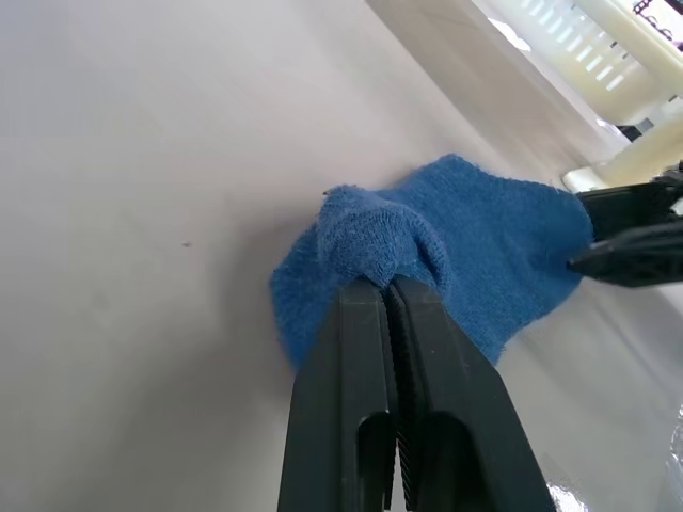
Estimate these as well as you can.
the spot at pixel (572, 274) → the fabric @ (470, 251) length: 63mm
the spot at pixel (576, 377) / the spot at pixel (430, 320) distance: 152mm
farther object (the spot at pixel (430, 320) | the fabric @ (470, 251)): The fabric @ (470, 251)
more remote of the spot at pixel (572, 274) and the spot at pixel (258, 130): The spot at pixel (572, 274)
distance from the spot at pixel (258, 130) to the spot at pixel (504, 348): 135mm
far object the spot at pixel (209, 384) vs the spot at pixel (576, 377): The spot at pixel (576, 377)
